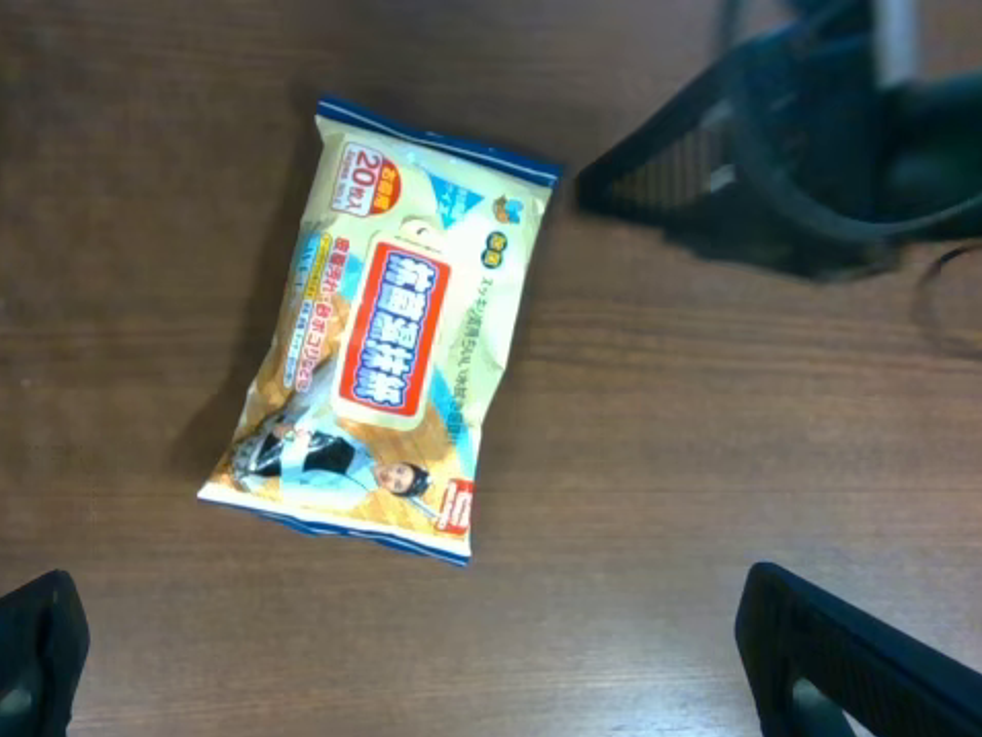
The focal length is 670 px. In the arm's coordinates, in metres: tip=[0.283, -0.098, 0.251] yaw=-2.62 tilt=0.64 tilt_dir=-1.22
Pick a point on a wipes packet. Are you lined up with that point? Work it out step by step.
Wipes packet: pixel (348, 462)
Where the gripper would land if lowered vertically: (352, 522)
Gap right in the image ≈ -0.002 m
Gap up in the image ≈ 0.028 m
Image right, in the arm's axes = (cos(yaw), sin(yaw)) = (cos(-2.62), sin(-2.62)) = (-0.867, -0.498)
Image up, in the arm's axes = (-sin(yaw), cos(yaw)) = (0.498, -0.867)
Move = gap right × image right + gap up × image up = -0.002 × (-0.867, -0.498) + 0.028 × (0.498, -0.867) = (0.016, -0.023) m
Target = tip + move = (0.283, -0.098) + (0.016, -0.023) = (0.299, -0.121) m
Length of the move = √(0.016² + (-0.023)²) = 0.028 m
Lined up (within 0.02 m)? 0.028 ≥ 0.02, so no
